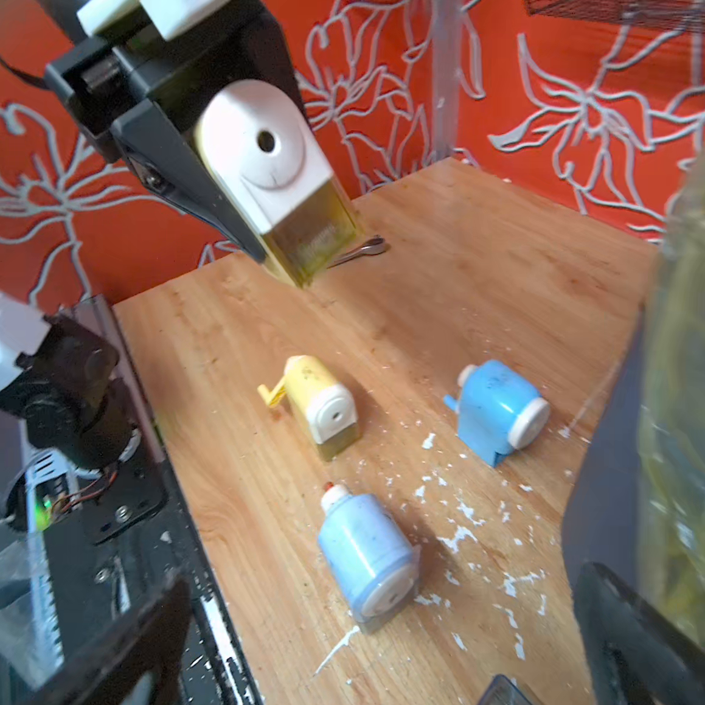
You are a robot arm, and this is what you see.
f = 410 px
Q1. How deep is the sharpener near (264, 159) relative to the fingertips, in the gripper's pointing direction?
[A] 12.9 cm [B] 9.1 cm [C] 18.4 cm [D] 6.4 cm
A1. [A] 12.9 cm

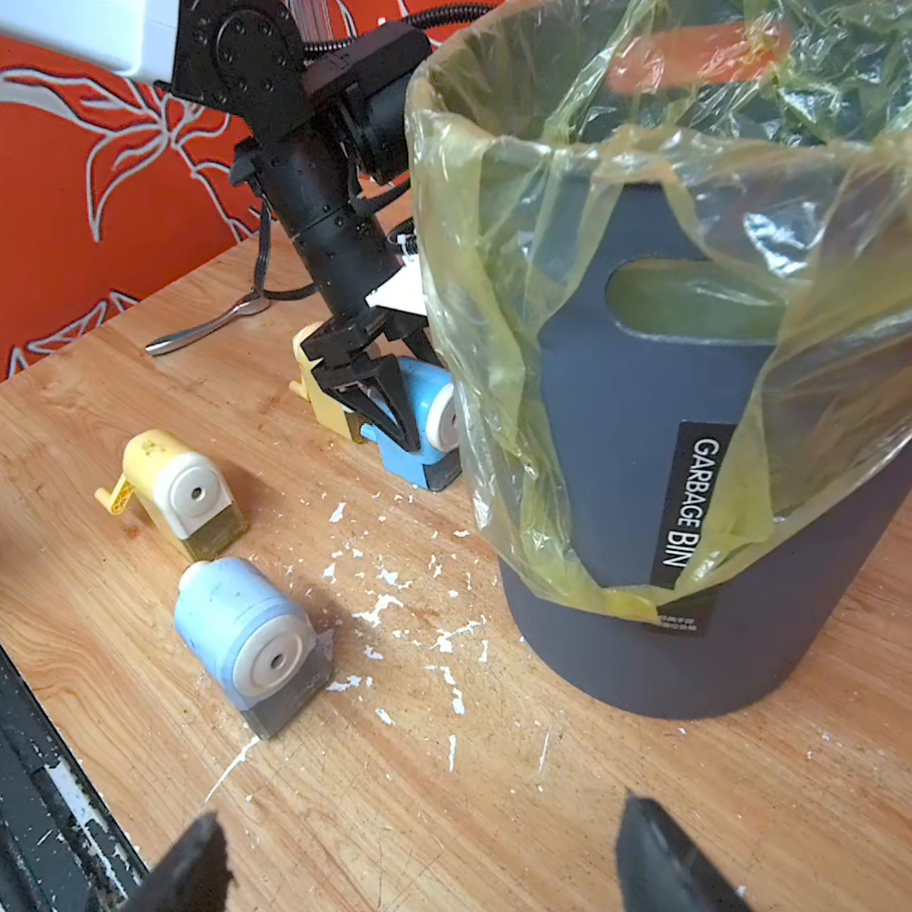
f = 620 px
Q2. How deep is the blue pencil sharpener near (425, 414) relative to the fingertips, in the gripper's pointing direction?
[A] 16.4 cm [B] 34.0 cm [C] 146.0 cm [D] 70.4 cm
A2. [B] 34.0 cm

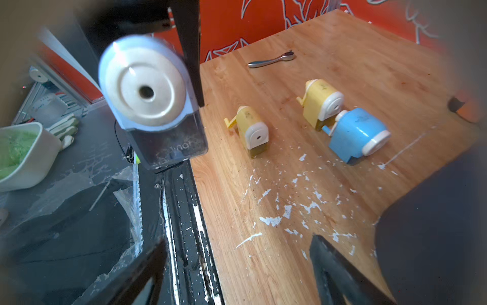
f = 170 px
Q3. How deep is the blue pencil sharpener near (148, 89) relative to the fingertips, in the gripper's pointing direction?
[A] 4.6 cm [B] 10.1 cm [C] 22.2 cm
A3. [A] 4.6 cm

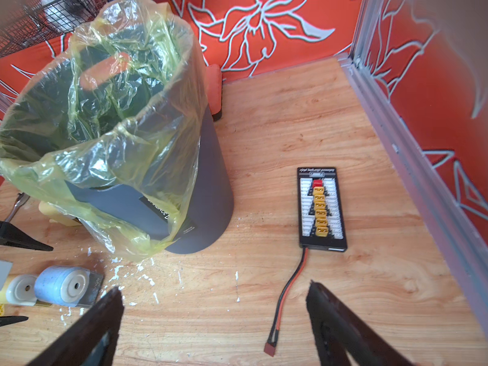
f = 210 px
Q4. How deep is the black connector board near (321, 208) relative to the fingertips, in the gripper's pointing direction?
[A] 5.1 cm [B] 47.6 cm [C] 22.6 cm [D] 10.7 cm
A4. [C] 22.6 cm

